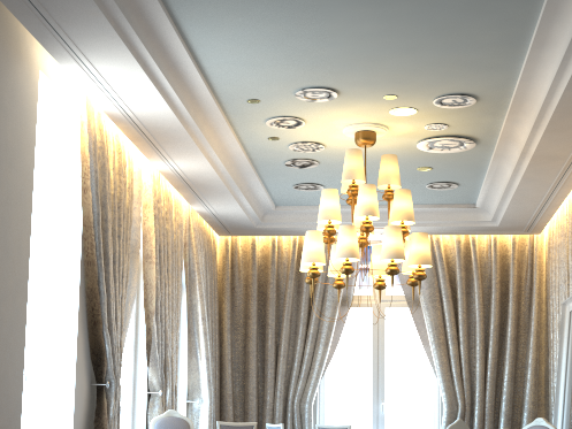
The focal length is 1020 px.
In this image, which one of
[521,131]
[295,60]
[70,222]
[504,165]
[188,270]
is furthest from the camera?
[188,270]

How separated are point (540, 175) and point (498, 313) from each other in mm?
3882

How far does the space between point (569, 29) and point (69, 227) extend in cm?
489

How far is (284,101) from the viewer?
10.4 m

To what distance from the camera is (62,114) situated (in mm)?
10035

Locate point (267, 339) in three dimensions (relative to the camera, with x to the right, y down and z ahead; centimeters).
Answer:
(-29, 196, 1583)

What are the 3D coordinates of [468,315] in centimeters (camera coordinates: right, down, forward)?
(279, 156, 1573)

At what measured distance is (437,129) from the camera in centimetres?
1130

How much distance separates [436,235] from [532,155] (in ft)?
15.5

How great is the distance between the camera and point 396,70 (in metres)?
9.52

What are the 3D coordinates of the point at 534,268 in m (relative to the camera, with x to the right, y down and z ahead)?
(3.76, 0.83, 15.68)

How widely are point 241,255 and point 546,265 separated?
186 inches

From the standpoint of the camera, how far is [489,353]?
607 inches

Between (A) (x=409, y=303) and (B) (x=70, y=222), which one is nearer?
(B) (x=70, y=222)

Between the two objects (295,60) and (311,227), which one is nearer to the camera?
(295,60)

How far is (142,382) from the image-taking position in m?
12.4

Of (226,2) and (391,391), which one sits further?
(391,391)

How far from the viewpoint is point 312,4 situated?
8078mm

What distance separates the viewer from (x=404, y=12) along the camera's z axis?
27.0ft

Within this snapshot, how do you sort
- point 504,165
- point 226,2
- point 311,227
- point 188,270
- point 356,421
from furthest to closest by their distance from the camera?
point 356,421, point 311,227, point 188,270, point 504,165, point 226,2

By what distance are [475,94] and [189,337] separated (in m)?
6.16

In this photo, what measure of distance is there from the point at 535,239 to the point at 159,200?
629 cm

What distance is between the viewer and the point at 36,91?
343 inches
